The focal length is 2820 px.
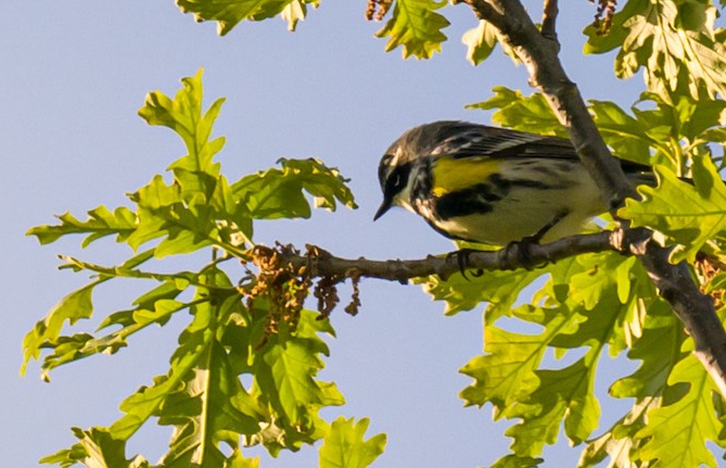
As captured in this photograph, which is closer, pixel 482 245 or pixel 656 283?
pixel 656 283

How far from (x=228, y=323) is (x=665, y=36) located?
1919 millimetres

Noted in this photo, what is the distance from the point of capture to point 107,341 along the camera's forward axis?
30.8 ft

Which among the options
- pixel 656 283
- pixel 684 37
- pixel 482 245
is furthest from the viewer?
pixel 482 245

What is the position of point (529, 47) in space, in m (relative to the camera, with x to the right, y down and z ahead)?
(0.50, -0.56, 8.48)

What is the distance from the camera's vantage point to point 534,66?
848 cm

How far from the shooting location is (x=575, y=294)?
981 centimetres

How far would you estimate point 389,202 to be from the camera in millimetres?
14762

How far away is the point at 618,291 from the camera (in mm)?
9733

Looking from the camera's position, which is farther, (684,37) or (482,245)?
(482,245)

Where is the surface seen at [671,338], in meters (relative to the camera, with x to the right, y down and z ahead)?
(1.03, 0.35, 9.41)

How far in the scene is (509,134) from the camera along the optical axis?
44.6ft

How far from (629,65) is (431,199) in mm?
3003

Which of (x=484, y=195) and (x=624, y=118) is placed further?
(x=484, y=195)

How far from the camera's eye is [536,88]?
8.52 metres

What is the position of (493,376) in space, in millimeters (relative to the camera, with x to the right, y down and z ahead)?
(447, 488, 9669)

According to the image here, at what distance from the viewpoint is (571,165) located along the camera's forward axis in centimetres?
1292

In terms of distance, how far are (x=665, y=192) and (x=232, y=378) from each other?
3.20 metres

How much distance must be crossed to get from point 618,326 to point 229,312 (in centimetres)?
138

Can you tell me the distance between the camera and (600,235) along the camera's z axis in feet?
28.5

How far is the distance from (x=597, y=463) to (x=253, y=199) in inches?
60.7

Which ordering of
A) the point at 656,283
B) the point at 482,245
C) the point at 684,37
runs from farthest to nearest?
1. the point at 482,245
2. the point at 684,37
3. the point at 656,283

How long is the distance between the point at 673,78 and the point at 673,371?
1428mm
